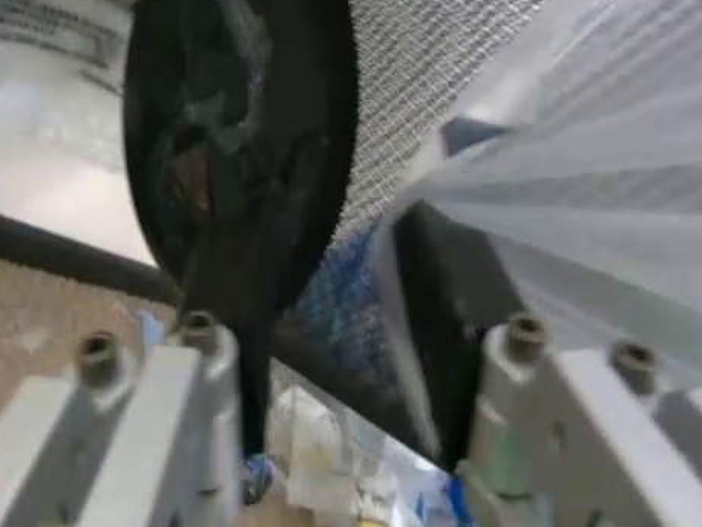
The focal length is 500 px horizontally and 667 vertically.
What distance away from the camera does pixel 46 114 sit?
0.996ft

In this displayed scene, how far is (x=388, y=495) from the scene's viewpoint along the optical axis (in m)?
0.73

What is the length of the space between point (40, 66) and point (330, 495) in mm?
555

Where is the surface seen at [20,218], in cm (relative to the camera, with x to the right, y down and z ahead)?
(-31.7, -3.2, 44.0)

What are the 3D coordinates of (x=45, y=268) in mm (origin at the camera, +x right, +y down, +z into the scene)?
(-329, 5, 498)

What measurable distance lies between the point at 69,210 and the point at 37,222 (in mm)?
34

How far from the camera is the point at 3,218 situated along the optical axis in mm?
430

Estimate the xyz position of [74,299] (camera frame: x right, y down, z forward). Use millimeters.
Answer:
(-311, 31, 526)

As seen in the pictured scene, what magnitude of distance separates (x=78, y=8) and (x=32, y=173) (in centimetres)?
19.0

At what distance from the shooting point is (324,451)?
70.9cm

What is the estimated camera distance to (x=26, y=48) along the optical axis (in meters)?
0.27

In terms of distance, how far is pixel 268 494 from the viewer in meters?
0.69

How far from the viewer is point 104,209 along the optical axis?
47.1 cm

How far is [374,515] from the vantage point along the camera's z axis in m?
0.70

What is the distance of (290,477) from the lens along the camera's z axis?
696 millimetres
